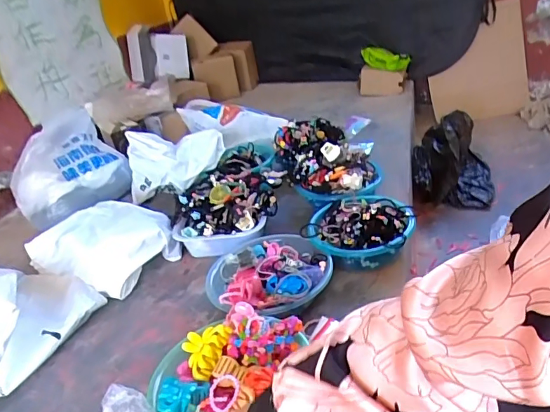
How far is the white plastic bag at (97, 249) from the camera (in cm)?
102.1
